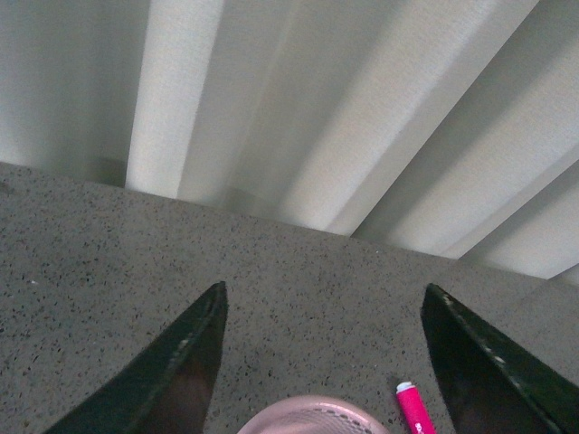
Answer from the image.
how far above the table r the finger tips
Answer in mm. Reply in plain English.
The drop is 162 mm.
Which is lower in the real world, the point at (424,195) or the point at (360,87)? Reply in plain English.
The point at (424,195) is lower.
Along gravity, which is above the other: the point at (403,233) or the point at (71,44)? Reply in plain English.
The point at (71,44) is higher.
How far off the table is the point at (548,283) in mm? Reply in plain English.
Its height is 0 mm.
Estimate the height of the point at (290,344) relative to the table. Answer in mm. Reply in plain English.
Its height is 0 mm.
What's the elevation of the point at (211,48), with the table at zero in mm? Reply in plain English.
Its height is 151 mm.
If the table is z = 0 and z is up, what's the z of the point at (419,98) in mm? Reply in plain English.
It's 172 mm up.
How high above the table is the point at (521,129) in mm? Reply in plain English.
It's 176 mm up.
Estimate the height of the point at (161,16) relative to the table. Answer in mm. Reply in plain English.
It's 155 mm up.
